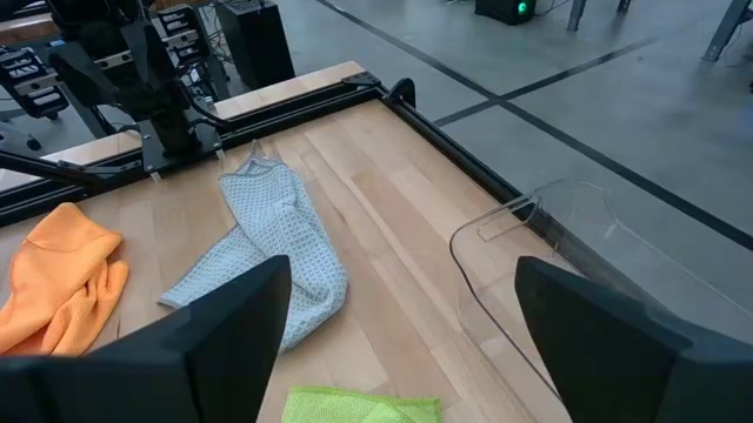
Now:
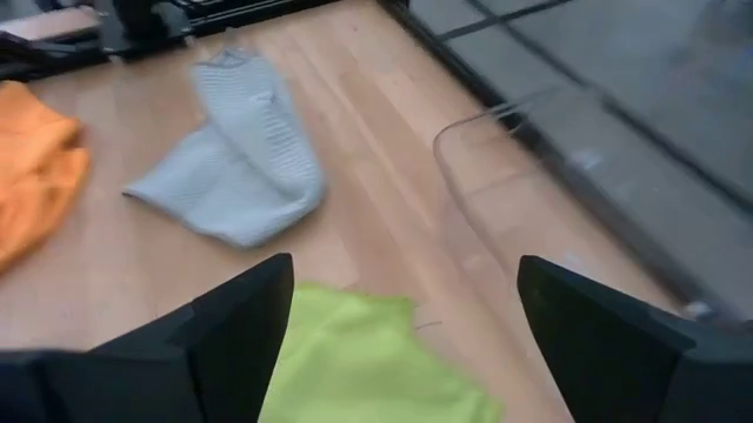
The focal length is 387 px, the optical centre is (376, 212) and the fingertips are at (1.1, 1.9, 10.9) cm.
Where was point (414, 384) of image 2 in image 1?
out of view
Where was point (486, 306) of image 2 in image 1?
[518, 403]
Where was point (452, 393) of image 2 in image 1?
out of view
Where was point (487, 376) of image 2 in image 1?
out of view
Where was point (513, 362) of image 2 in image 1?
out of view
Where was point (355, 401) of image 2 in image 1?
out of view
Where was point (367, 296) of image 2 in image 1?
[398, 398]
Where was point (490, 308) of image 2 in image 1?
[522, 405]
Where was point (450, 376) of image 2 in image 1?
out of view
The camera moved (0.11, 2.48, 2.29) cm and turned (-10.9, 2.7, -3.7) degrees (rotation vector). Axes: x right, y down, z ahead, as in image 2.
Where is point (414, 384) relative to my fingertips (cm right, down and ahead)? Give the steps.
In image 1: out of view, so can't triangulate
Depth ≈ 31.0 cm
Right of the camera ≈ 3.1 cm
Down from the camera ≈ 14.0 cm
From the fingertips = (right, down, depth) - fingertips = (3.1, 14.0, 31.0) - (1.1, 1.9, 10.9) = (2.0, 12.1, 20.1) cm
Between the fingers? no
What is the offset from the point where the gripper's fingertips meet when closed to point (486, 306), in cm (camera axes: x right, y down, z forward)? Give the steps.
In image 1: (518, 403)
Lens distortion: small, but there's too little parallax to triangulate reliably
Depth ≈ 34.6 cm
Right of the camera = (x - centre x) * depth / focal length = (486 - 376) * 34.6 / 387 = 9.8 cm
Down from the camera = (y - centre y) * depth / focal length = (306 - 212) * 34.6 / 387 = 8.4 cm
From the fingertips = (right, down, depth) - fingertips = (9.8, 8.4, 34.6) - (1.1, 1.9, 10.9) = (8.7, 6.5, 23.7) cm
Between the fingers? no
